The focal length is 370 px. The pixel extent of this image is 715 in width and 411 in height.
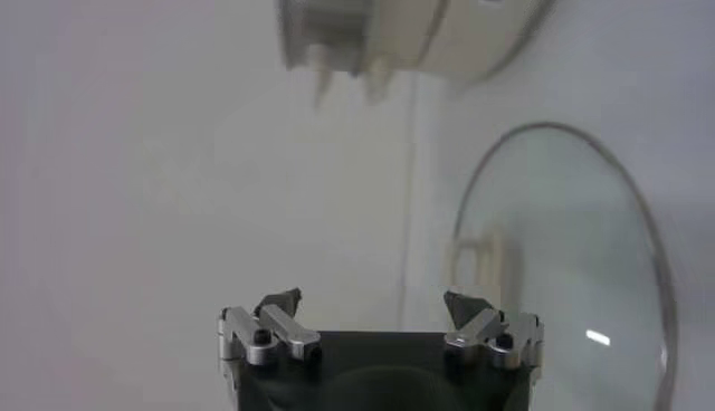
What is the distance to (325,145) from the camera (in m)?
0.685

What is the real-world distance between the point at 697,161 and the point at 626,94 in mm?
61

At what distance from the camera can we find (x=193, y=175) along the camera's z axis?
66.1 centimetres

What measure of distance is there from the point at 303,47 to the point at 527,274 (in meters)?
0.268

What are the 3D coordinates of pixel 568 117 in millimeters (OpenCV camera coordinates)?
(154, -66, 270)

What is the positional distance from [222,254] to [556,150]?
57.4 centimetres

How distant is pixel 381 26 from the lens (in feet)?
0.961

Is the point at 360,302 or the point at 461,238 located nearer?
the point at 461,238

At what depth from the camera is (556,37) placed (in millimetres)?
279

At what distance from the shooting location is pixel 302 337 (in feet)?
0.511

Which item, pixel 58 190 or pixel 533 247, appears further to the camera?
pixel 58 190

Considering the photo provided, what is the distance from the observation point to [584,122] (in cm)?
25.4

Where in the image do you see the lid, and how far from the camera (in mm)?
(571, 257), 266 mm

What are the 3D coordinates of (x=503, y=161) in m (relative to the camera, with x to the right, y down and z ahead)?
(0.140, -0.044, 0.356)

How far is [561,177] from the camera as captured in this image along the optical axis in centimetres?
27.6

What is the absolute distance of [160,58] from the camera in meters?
0.650

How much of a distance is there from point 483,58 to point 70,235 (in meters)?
0.718

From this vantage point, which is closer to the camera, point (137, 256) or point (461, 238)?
point (461, 238)
